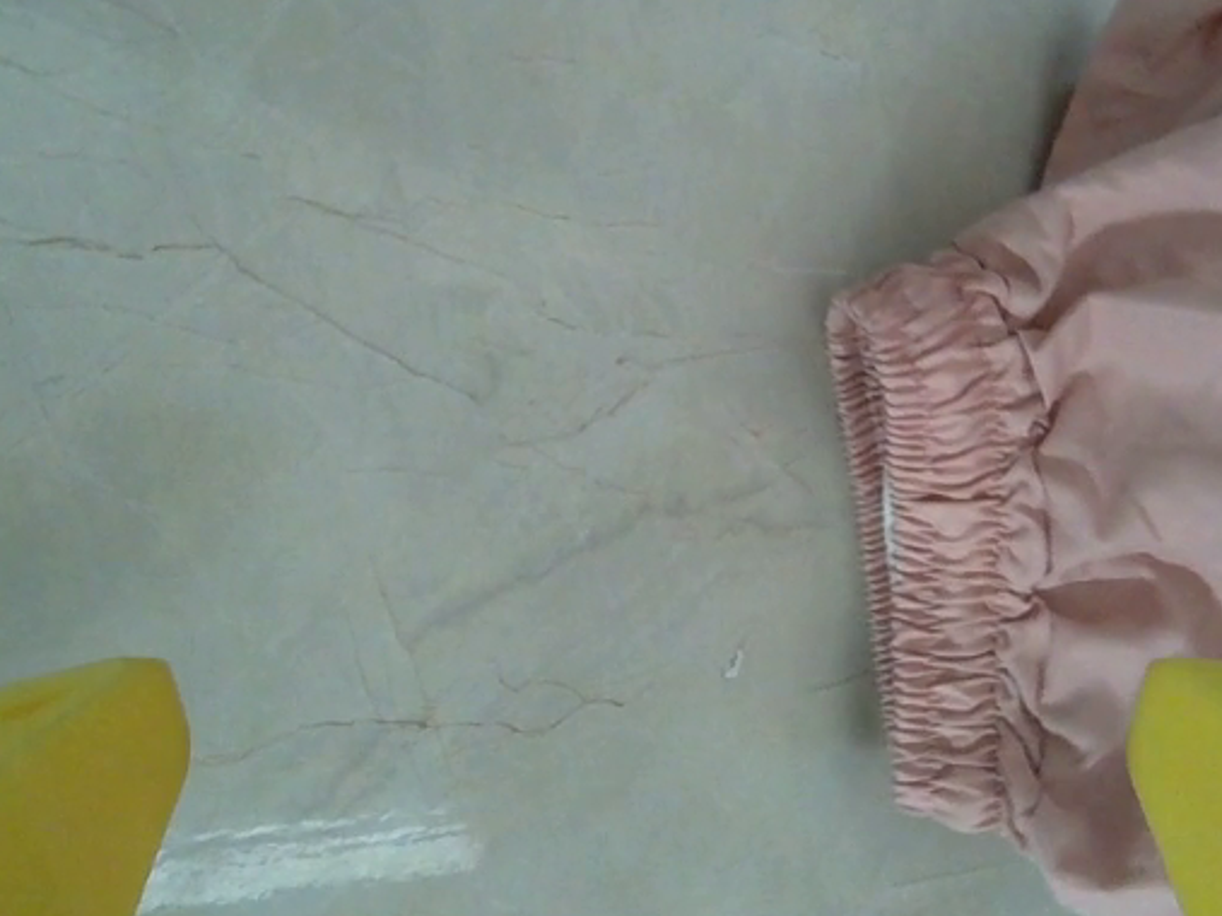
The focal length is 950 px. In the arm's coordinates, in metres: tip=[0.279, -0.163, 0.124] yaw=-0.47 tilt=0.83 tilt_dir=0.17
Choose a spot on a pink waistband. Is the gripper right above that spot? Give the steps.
Pink waistband: pixel (941, 545)
Going straight down, the gripper lands at: (275, 550)
Offset right in the picture ≈ 0.159 m
Offset up in the picture ≈ -0.016 m
Picture right, in the arm's axes = (cos(yaw), sin(yaw)) = (cos(-0.47), sin(-0.47)) = (0.892, -0.453)
Picture up, in the arm's axes = (-sin(yaw), cos(yaw)) = (0.453, 0.892)
Move = offset right * picture right + offset up * picture up = 0.159 * (0.892, -0.453) + (-0.016) * (0.453, 0.892) = (0.135, -0.086) m
Goal = tip + move = (0.279, -0.163) + (0.135, -0.086) = (0.414, -0.249) m
Length of the move = sqrt(0.135^2 + (-0.086)^2) = 0.160 m
Lined up (within 0.02 m)? 0.160 >= 0.02, so no
